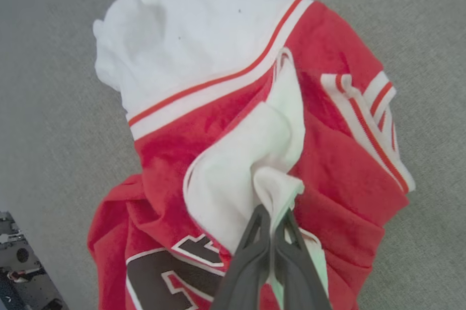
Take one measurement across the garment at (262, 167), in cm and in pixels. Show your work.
Actual span ≈ 16.3 cm
Endpoints: (142, 167), (404, 167)
Apparent span = 404 − 142 = 262 px
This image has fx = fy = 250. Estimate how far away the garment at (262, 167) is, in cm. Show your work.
Depth = focal length × actual span / apparent span = 250 × 16.3 / 262 = 15.6 cm
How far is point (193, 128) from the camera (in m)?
0.153
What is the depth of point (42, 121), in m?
0.204
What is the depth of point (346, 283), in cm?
14.7
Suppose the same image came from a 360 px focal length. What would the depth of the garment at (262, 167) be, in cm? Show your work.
Depth = focal length × actual span / apparent span = 360 × 16.3 / 262 = 22.4 cm
